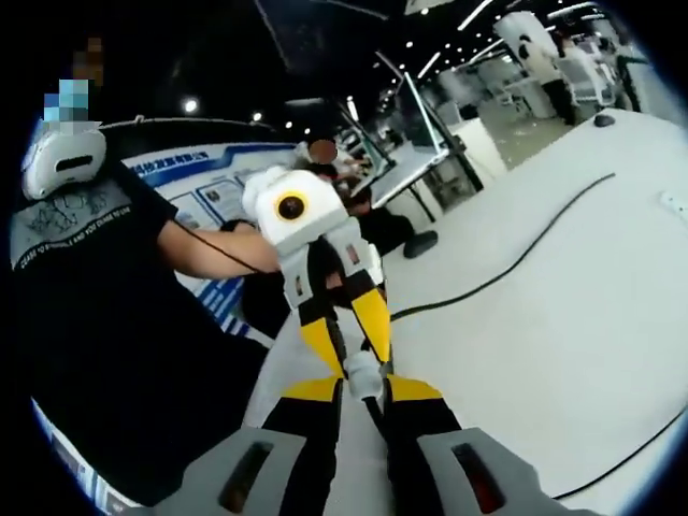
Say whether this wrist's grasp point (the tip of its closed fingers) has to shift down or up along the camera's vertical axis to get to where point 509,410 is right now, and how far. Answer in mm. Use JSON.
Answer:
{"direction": "down", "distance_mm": 89}

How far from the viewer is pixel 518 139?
2.213 m

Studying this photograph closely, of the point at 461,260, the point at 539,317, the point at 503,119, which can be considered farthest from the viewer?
the point at 503,119

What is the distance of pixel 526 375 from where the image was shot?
0.175 metres

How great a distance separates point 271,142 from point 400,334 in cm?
353.4

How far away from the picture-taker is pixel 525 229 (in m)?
0.330

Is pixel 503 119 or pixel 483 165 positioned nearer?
pixel 483 165

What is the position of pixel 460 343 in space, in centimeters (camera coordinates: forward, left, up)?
(27.9, -14.8, -10.6)

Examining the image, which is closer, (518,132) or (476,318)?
(476,318)

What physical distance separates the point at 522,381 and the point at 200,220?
187.9 cm

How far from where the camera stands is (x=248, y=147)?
2345 millimetres

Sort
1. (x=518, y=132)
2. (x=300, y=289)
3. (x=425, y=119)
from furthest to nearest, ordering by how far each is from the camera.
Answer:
(x=518, y=132) → (x=425, y=119) → (x=300, y=289)

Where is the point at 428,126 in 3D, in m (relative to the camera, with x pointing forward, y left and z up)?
(0.468, -0.185, 0.352)

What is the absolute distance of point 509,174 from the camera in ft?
1.631

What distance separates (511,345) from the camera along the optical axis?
21.8 centimetres

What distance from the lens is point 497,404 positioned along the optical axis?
0.580 feet

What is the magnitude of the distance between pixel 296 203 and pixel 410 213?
1691 mm

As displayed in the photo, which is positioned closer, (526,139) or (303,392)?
(303,392)

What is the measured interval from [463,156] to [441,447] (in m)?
0.779

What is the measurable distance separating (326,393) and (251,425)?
219 millimetres

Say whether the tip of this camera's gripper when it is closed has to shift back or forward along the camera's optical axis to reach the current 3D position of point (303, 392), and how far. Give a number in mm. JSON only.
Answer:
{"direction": "back", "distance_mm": 41}

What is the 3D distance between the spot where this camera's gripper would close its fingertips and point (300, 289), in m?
0.084

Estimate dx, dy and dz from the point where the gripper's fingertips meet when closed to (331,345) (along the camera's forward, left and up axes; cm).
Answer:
(2.1, 1.9, 0.9)

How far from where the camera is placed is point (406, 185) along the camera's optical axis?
56.2cm

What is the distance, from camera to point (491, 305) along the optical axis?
0.934 feet

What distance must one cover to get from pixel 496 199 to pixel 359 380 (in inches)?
21.50

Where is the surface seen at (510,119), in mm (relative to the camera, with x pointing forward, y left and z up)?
(2890, -2990, 2823)
